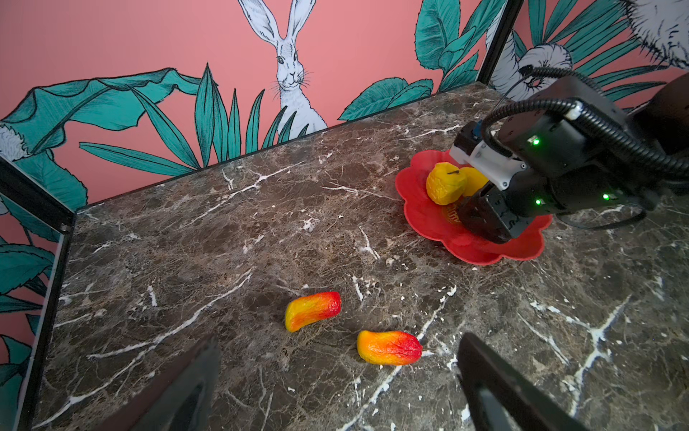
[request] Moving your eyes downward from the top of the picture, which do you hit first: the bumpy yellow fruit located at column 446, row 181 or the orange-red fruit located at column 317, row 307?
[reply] the bumpy yellow fruit
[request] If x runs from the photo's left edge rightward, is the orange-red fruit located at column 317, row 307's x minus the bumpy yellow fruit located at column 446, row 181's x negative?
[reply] yes
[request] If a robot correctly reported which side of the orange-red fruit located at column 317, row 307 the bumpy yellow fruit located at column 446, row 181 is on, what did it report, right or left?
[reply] right
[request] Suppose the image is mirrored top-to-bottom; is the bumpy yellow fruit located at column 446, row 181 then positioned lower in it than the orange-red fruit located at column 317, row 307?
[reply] yes
